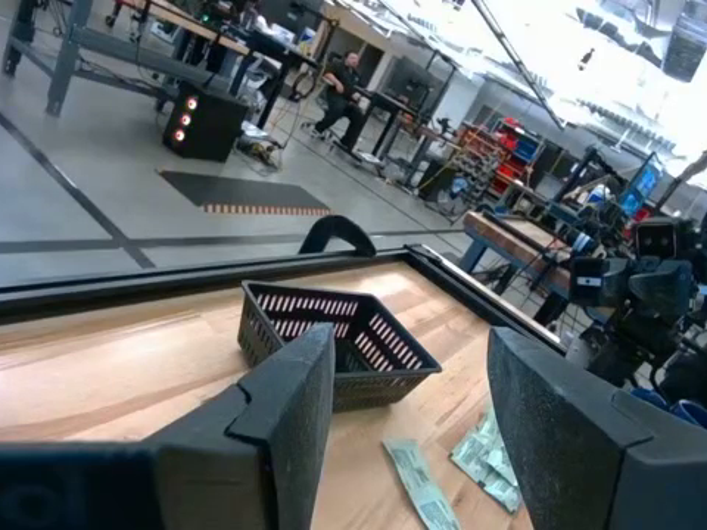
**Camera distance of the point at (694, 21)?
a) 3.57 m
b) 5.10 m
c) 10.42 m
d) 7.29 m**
a

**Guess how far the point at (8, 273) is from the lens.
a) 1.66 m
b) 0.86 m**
a

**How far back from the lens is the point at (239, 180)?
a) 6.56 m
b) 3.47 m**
b

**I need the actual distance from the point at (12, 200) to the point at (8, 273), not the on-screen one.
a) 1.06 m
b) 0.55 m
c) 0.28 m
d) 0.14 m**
b

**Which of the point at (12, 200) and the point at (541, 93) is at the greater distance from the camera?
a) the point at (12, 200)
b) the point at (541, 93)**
b

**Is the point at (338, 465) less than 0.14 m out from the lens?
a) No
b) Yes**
a

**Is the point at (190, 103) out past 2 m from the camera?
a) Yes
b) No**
a

